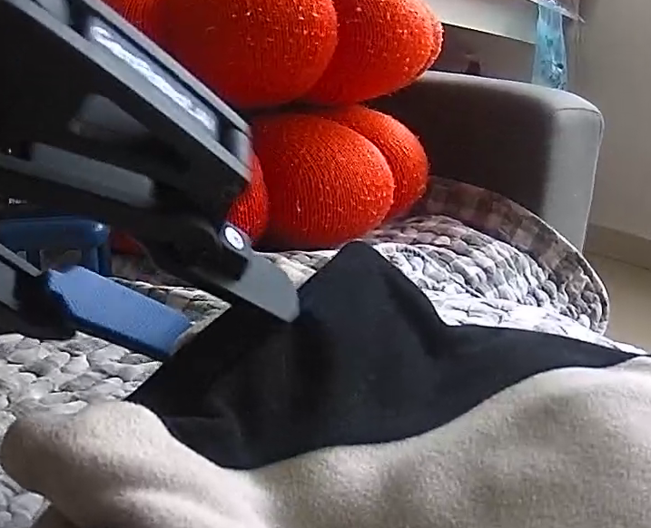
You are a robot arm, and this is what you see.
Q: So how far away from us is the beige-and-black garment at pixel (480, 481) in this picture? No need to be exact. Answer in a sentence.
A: The distance from the camera to the beige-and-black garment at pixel (480, 481) is 6 inches.
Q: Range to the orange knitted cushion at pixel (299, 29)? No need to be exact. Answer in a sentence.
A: The orange knitted cushion at pixel (299, 29) has a depth from the camera of 18 inches.
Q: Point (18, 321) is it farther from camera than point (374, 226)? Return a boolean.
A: false
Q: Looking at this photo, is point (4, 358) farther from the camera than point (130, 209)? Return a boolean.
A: true
